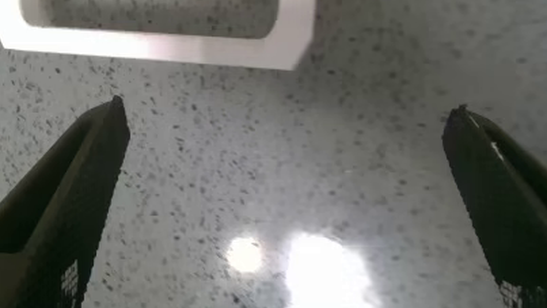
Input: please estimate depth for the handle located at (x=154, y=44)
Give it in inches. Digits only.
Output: 7.2
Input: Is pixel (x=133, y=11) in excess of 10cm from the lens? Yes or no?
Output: Yes
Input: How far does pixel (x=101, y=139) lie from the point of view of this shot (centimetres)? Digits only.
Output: 10.2
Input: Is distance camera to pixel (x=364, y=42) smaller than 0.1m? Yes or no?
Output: No
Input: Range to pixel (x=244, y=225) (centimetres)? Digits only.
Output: 23.3
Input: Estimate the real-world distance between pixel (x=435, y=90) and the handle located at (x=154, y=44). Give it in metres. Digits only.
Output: 0.132
